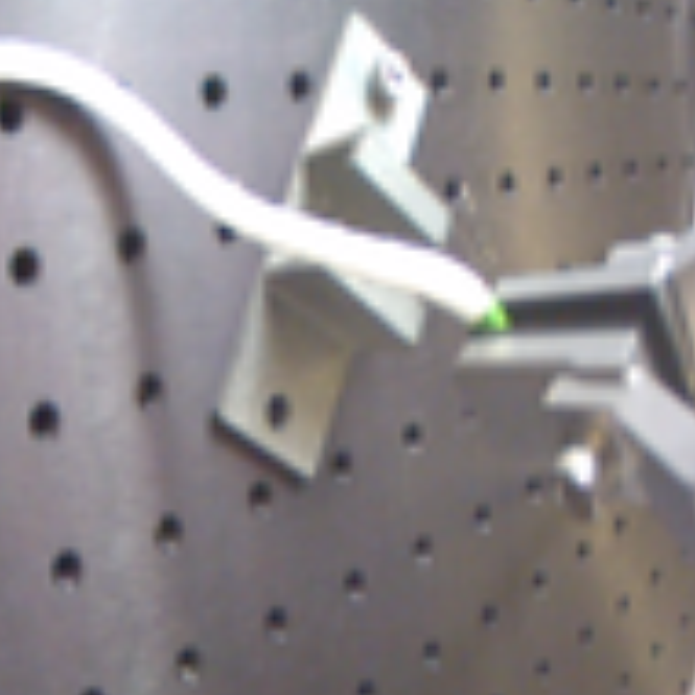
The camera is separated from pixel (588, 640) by 27.3 cm.
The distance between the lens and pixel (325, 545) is 19.9 cm.
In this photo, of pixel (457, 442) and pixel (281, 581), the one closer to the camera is pixel (281, 581).
